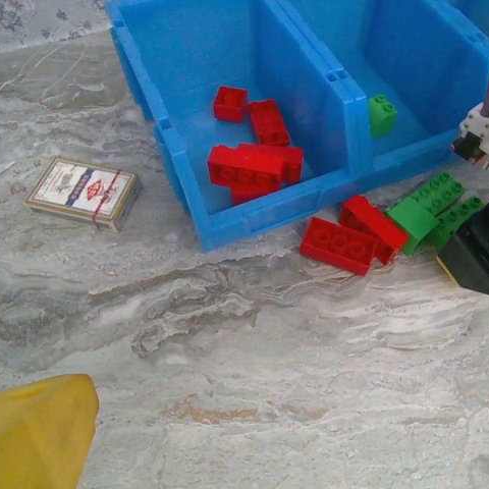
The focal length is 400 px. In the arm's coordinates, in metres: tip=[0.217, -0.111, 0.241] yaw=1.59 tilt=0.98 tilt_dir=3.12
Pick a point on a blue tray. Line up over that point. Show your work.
Blue tray: pixel (320, 56)
Spot straight below the gripper: (275, 454)
Offset right in the picture: about 0.031 m
Offset up in the picture: about 0.299 m
Picture right, in the arm's axes = (cos(yaw), sin(yaw)) = (cos(1.59), sin(1.59)) = (-0.019, 1.000)
Picture up, in the arm's axes = (-sin(yaw), cos(yaw)) = (-1.000, -0.019)
Move = offset right * picture right + offset up * picture up = 0.031 * (-0.019, 1.000) + 0.299 * (-1.000, -0.019) = (-0.300, 0.025) m
New position = tip + move = (0.217, -0.111) + (-0.300, 0.025) = (-0.083, -0.086) m
Length of the move = sqrt((-0.300)^2 + 0.025^2) = 0.301 m
Lined up to begin with (within 0.02 m)? 0.301 >= 0.02, so no
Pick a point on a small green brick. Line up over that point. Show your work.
Small green brick: pixel (383, 114)
Spot straight below the gripper: (275, 454)
Offset right in the picture: about 0.109 m
Offset up in the picture: about 0.325 m
Picture right, in the arm's axes = (cos(yaw), sin(yaw)) = (cos(1.59), sin(1.59)) = (-0.019, 1.000)
Picture up, in the arm's axes = (-sin(yaw), cos(yaw)) = (-1.000, -0.019)
Move = offset right * picture right + offset up * picture up = 0.109 * (-0.019, 1.000) + 0.325 * (-1.000, -0.019) = (-0.327, 0.103) m
New position = tip + move = (0.217, -0.111) + (-0.327, 0.103) = (-0.110, -0.008) m
Length of the move = sqrt((-0.327)^2 + 0.103^2) = 0.343 m
Lined up to begin with (within 0.02 m)? 0.343 >= 0.02, so no
